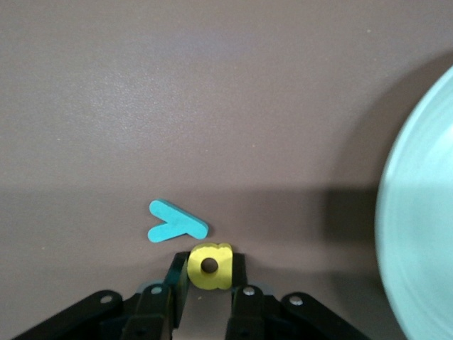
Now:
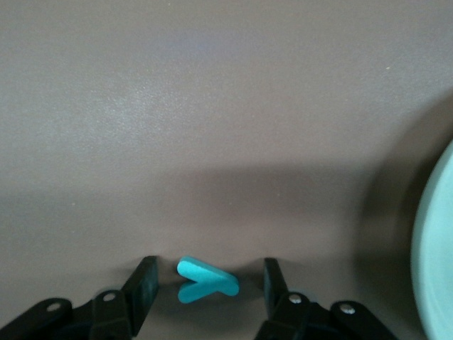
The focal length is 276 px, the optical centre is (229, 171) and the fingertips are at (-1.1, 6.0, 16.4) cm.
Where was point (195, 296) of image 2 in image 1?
[164, 237]
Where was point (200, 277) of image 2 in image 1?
[171, 218]
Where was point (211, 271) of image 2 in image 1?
[181, 213]
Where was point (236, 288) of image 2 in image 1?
[204, 233]
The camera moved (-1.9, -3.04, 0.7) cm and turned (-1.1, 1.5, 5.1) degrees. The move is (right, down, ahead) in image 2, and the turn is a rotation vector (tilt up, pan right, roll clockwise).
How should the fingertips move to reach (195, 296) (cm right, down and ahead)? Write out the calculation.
Same point in image 1: (164, 237)
Lens distortion: small
Corrected for the turn = (164, 237) rotated by (1.1, -1.5, -5.1) degrees = (163, 238)
Shift in y = 238 - 296 = -58 px
Pixels from centre = 238 - 171 = 67 px
Depth = (focal length * move down - pixels from centre * move ahead) / shift = (276 * (-3.04) - 67 * 0.7) / (-58) = (-839.04 - 46.9) / (-58) = -885.94 / (-58) = 15.3 cm
Right of the camera = (x - centre x) * depth / focal length = (195 - 229) * 15.3 / 276 = -1.9 cm
Down from the camera = (y - centre y) * depth / focal length = (296 - 171) * 15.3 / 276 = 6.9 cm
Offset = (right, down, depth) - fingertips = (-1.9, 6.9, 15.3) - (-1.1, 6.0, 16.4) = (-0.8, 0.9, -1.1) cm
Between the fingers? yes
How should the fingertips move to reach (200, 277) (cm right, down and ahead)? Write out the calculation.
Same point in image 1: (171, 218)
Lens distortion: small
Corrected for the turn = (171, 218) rotated by (1.1, -1.5, -5.1) degrees = (168, 218)
Shift in y = 218 - 277 = -59 px
Pixels from centre = 218 - 171 = 47 px
Depth = (focal length * move down - pixels from centre * move ahead) / shift = (276 * (-3.04) - 47 * 0.7) / (-59) = (-839.04 - 32.9) / (-59) = -871.94 / (-59) = 14.8 cm
Right of the camera = (x - centre x) * depth / focal length = (200 - 229) * 14.8 / 276 = -1.6 cm
Down from the camera = (y - centre y) * depth / focal length = (277 - 171) * 14.8 / 276 = 5.7 cm
Offset = (right, down, depth) - fingertips = (-1.6, 5.7, 14.8) - (-1.1, 6.0, 16.4) = (-0.5, -0.3, -1.6) cm
Between the fingers? yes
